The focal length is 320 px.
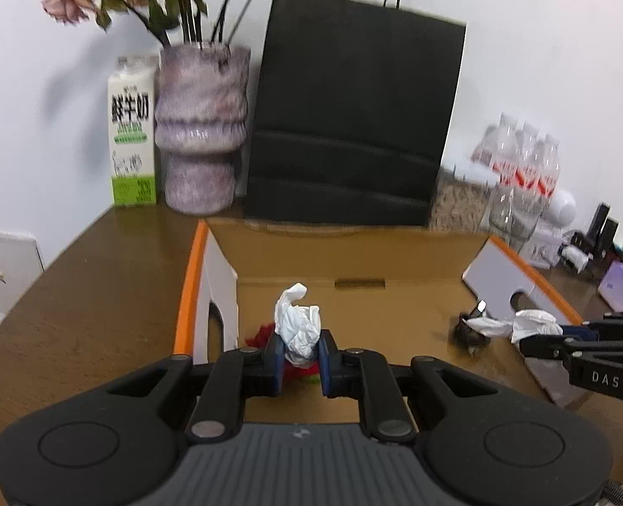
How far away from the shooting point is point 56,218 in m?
0.546

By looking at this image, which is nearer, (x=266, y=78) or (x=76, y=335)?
(x=76, y=335)

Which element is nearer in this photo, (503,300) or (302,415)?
(302,415)

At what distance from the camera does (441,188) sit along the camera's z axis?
425 millimetres

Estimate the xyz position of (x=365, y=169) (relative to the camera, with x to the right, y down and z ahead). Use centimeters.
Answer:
(7.2, -11.1, 40.8)

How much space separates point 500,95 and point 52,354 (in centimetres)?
71.2

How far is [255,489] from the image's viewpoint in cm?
4.1

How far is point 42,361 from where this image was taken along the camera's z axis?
0.182m

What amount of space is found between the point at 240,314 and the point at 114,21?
540 mm

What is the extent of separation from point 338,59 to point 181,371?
0.382 m

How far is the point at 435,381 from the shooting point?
7.8 centimetres

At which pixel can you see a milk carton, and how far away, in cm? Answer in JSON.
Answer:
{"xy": [131, 139], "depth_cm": 38.6}

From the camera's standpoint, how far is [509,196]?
44.2 cm

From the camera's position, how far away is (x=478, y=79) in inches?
17.01

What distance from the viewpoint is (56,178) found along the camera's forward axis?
0.499 meters

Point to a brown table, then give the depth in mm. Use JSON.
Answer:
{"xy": [92, 280], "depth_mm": 281}

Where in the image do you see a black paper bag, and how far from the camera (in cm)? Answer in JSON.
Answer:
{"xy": [356, 122], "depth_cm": 37.9}

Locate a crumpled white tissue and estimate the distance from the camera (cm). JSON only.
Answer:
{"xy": [298, 329], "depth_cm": 13.5}

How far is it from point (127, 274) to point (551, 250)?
63.8 centimetres

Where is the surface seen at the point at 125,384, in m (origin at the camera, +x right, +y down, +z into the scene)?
(-0.051, 0.036, 0.071)

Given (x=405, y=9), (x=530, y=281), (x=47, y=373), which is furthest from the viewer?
(x=405, y=9)
